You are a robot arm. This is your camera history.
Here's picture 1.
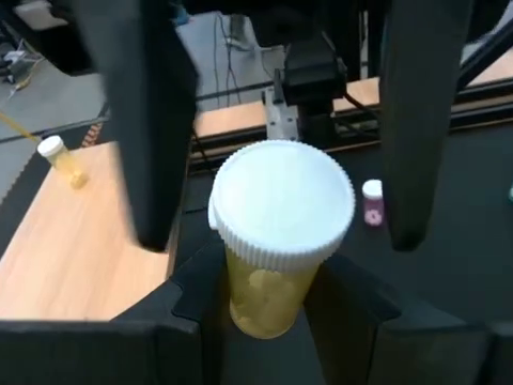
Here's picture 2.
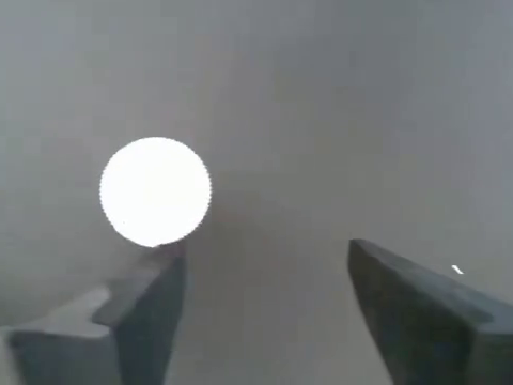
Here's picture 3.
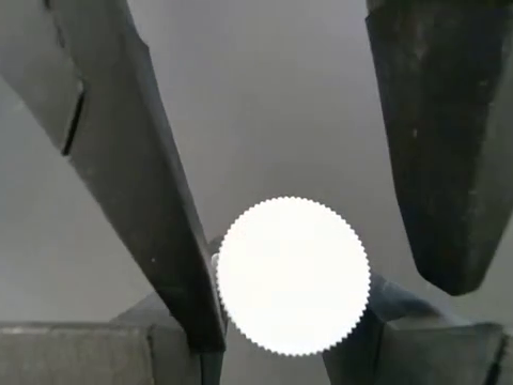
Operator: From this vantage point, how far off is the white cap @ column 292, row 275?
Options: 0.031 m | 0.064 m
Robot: 0.064 m
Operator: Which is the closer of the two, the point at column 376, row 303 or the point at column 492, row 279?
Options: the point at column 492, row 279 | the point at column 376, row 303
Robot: the point at column 376, row 303
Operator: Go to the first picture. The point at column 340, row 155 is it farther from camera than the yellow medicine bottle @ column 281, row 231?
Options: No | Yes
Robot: Yes
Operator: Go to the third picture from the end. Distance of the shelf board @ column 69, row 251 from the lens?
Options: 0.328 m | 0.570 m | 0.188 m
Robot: 0.328 m
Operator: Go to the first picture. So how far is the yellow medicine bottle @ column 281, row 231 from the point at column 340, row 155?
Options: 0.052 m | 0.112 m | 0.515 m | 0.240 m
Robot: 0.515 m
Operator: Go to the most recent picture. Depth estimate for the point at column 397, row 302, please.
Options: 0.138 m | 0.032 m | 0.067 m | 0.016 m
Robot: 0.067 m
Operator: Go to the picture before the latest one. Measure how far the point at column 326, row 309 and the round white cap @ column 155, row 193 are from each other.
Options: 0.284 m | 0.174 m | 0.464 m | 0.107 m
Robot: 0.107 m
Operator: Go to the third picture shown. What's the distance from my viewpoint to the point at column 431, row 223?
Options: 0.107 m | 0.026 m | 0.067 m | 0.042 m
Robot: 0.067 m
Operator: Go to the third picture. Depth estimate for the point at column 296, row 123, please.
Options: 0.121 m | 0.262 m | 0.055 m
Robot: 0.262 m
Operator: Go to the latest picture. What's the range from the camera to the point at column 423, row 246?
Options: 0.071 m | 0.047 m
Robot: 0.071 m
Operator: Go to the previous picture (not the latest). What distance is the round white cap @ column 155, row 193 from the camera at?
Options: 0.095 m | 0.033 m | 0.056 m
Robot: 0.095 m
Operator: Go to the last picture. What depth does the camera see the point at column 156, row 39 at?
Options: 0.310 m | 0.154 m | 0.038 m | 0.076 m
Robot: 0.310 m
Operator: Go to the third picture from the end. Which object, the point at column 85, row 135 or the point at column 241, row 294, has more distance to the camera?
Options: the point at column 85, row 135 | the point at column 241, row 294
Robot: the point at column 85, row 135
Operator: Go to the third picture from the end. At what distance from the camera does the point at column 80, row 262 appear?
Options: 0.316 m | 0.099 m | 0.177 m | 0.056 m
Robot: 0.316 m
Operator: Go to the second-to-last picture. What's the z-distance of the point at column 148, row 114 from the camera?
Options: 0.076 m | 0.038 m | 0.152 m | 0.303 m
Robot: 0.152 m
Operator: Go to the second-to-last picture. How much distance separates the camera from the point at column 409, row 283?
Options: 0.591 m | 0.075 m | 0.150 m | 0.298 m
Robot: 0.075 m
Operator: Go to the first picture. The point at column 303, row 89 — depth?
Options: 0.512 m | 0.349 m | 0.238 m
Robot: 0.512 m
